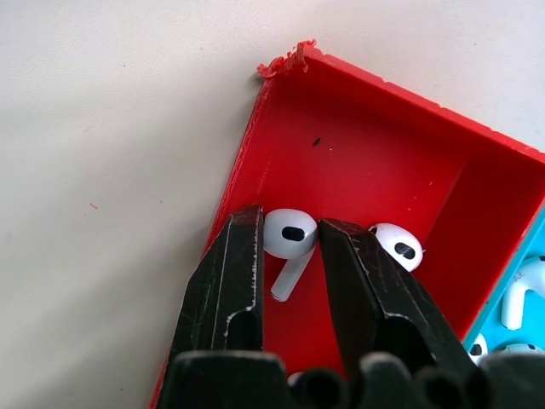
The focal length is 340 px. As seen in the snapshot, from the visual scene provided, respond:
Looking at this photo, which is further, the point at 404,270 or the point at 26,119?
the point at 26,119

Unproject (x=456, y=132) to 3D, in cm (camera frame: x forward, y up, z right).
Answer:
(8.5, 1.8, 4.8)

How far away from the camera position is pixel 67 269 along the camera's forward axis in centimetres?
10.5

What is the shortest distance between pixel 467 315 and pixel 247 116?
0.084 m

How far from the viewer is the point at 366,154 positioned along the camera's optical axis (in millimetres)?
104

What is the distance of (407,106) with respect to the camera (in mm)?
80

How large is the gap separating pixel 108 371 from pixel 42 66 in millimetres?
100

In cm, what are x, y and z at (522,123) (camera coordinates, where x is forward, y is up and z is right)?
(11.1, 2.6, 8.4)

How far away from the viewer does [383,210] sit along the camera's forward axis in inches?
4.33

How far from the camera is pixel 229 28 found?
9.4 centimetres

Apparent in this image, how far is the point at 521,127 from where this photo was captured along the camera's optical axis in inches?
4.38

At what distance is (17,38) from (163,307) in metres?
0.088

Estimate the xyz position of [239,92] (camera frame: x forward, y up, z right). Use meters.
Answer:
(0.098, 0.032, -0.008)

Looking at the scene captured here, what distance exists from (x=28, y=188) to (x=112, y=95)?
1.49 inches

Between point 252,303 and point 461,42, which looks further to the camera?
point 461,42

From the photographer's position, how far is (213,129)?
0.099 meters

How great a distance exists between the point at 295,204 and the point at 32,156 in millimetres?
79

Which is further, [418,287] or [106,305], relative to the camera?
[106,305]

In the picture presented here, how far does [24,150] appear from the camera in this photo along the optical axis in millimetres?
96

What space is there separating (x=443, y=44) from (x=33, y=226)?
0.136 m

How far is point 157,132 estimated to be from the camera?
0.098 metres
